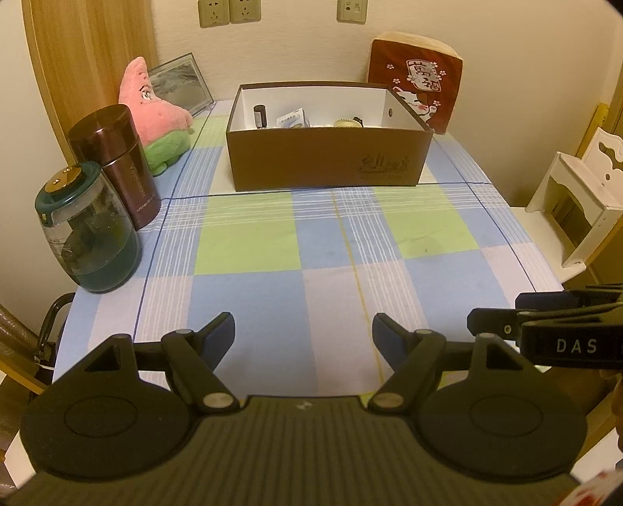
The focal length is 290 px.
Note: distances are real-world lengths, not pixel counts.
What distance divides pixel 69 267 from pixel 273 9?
2.557 ft

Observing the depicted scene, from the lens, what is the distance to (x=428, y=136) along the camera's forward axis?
43.9 centimetres

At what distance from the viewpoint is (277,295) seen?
0.365m

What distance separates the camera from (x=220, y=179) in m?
0.528

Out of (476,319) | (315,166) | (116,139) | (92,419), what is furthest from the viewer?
(315,166)

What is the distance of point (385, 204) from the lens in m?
0.489

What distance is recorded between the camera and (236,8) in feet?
1.907

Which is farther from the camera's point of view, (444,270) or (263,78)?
(263,78)

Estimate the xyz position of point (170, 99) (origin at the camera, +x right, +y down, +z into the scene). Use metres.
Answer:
(-0.345, -0.381, 0.625)

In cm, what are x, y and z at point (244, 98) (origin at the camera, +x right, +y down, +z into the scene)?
(-13.5, -33.9, 59.2)

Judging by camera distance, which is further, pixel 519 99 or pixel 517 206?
pixel 517 206

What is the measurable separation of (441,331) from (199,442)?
0.350 metres

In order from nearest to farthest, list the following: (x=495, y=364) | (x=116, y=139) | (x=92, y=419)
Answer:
(x=92, y=419) → (x=495, y=364) → (x=116, y=139)

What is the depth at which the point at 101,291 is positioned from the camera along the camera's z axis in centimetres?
35.3

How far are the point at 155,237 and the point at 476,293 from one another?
0.503 meters

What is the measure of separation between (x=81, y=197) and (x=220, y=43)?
25.71 inches

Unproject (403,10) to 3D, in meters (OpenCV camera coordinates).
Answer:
(0.296, -0.701, 0.609)

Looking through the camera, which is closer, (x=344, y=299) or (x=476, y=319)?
(x=476, y=319)

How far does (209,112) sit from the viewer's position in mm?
735

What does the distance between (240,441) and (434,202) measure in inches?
20.86

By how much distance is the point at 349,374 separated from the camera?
0.971ft

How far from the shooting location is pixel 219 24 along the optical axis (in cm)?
61.0

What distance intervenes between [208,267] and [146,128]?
301mm
